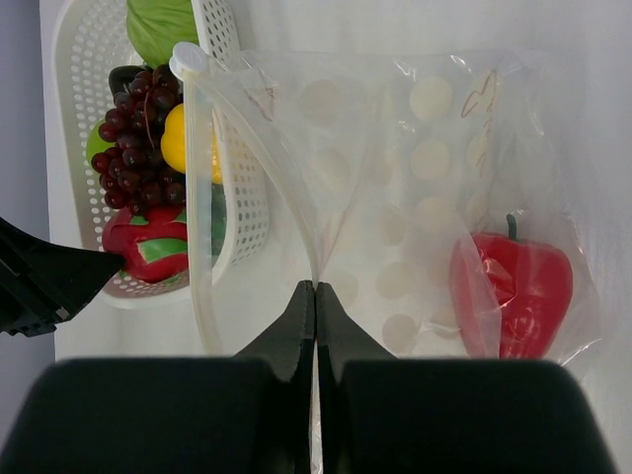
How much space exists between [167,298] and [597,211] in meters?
0.36

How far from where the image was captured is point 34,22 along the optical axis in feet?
2.10

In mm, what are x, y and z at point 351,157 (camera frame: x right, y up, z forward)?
(28, 75, 346)

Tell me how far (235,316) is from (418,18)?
1.136 ft

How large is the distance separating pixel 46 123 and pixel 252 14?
42.8 cm

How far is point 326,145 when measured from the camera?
0.35m

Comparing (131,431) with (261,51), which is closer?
(131,431)

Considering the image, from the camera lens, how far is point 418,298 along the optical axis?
32.4 centimetres

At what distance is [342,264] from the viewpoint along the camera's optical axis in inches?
13.97

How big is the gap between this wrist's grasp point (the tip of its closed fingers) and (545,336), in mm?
169

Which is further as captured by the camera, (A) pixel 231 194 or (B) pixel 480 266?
(A) pixel 231 194

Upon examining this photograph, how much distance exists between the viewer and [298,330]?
0.314ft

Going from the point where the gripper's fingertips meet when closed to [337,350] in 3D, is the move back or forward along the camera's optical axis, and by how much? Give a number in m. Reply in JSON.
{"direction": "back", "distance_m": 0.066}

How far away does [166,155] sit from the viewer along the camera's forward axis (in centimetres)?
37.0

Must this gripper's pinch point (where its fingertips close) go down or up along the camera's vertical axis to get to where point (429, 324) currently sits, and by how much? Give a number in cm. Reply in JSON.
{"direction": "down", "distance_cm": 5.0}

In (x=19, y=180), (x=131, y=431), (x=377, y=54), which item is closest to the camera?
(x=131, y=431)

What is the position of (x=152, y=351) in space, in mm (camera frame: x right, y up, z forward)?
(-223, -147, 513)

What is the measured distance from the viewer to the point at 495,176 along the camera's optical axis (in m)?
0.30

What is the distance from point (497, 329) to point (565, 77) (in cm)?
18.8

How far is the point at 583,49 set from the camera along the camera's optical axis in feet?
0.89

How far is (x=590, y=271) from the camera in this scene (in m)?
0.27

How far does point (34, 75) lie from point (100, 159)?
0.44m

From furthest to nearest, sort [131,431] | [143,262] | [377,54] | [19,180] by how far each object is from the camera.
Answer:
[19,180] → [143,262] → [377,54] → [131,431]

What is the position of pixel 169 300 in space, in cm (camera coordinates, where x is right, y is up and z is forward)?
(-14.3, -5.6, 36.5)

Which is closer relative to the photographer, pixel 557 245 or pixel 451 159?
pixel 557 245

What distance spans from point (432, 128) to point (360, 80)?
0.08 metres

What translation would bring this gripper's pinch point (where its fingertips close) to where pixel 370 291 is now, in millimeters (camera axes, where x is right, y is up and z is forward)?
(47, -26, 196)
